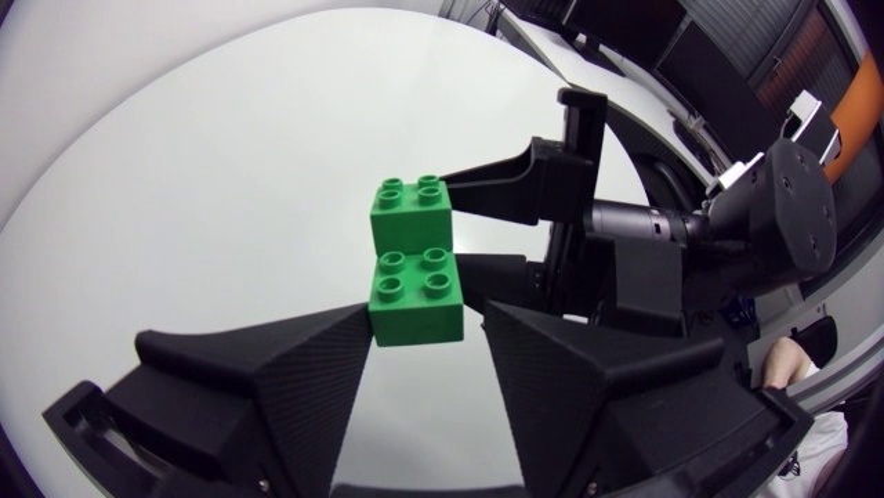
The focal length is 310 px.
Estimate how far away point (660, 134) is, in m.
0.94
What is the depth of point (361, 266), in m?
0.33
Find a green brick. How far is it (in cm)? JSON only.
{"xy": [416, 303], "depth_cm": 12.2}
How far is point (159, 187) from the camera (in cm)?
29.4
